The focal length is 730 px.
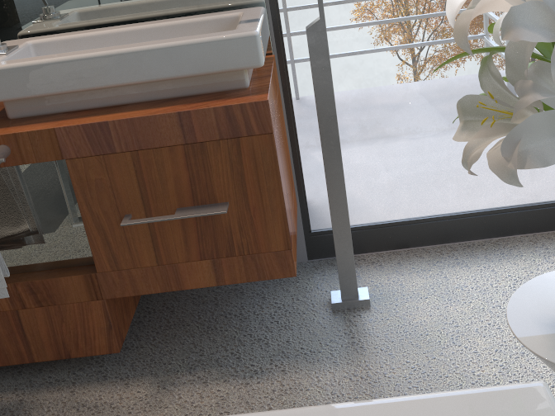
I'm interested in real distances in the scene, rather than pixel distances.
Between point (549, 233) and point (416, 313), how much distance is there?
61 cm

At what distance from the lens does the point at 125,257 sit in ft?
6.21

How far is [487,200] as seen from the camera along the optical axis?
692cm

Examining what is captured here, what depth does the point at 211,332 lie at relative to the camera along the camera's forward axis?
7.03 ft

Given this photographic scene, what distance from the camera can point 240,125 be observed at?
5.69 ft

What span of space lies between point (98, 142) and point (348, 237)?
2.40ft

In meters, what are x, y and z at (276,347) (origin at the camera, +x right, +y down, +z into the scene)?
(0.00, 0.38, 2.03)

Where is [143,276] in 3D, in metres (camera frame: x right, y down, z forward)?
(-0.35, 0.18, 1.92)

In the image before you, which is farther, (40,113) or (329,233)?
(329,233)

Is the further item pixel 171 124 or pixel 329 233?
pixel 329 233

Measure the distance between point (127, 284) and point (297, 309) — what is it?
1.72 ft

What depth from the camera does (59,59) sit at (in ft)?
5.71

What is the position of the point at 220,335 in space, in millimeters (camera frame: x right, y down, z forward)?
(-161, 365, 2119)

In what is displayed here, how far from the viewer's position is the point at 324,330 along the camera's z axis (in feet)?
6.76

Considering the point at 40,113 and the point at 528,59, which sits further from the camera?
the point at 40,113

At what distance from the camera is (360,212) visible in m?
6.66

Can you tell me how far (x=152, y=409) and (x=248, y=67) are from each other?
34.9 inches

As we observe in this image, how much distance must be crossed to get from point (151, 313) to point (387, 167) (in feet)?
16.3

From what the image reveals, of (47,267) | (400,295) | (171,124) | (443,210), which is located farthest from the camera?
(443,210)

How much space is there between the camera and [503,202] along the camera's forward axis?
6776 mm

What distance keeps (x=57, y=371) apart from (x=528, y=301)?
139cm

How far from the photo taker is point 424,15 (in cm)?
746

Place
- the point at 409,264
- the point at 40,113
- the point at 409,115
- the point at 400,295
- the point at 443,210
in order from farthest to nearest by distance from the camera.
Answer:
the point at 409,115 → the point at 443,210 → the point at 409,264 → the point at 400,295 → the point at 40,113
